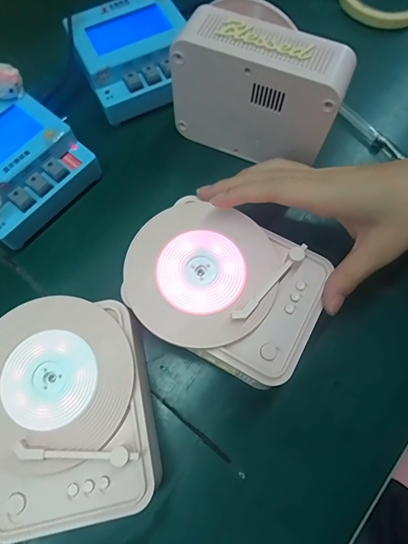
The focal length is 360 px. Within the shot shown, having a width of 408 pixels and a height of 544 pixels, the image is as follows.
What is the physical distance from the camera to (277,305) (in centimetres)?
24.0

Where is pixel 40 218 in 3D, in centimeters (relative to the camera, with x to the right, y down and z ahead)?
(-13.2, -4.4, 28.9)

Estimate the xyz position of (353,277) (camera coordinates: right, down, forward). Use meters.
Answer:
(0.095, 0.003, 0.233)

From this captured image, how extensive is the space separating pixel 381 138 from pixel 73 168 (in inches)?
10.58

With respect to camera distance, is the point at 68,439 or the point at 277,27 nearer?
the point at 68,439

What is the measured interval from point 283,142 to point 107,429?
244 millimetres

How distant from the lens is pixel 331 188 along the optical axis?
22.0 centimetres

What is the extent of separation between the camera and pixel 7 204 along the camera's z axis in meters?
0.28

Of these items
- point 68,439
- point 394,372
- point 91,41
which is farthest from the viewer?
point 91,41

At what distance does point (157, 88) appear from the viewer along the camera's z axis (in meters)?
0.32

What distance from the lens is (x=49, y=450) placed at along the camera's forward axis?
0.20 m

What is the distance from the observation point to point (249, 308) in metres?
0.23

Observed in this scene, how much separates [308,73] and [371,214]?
0.10 meters

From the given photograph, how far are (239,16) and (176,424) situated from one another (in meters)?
0.29

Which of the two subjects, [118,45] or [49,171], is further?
[118,45]

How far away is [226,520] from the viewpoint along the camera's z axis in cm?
24.0

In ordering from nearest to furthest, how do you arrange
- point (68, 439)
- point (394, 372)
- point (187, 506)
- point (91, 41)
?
point (68, 439) → point (187, 506) → point (394, 372) → point (91, 41)

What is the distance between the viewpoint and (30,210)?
0.919 ft

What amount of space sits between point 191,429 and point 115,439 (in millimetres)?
62

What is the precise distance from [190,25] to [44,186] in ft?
0.53

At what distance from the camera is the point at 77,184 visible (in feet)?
0.98

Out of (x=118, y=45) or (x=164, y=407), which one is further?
(x=118, y=45)

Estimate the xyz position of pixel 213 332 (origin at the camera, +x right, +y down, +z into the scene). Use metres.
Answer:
(0.006, 0.038, 0.230)
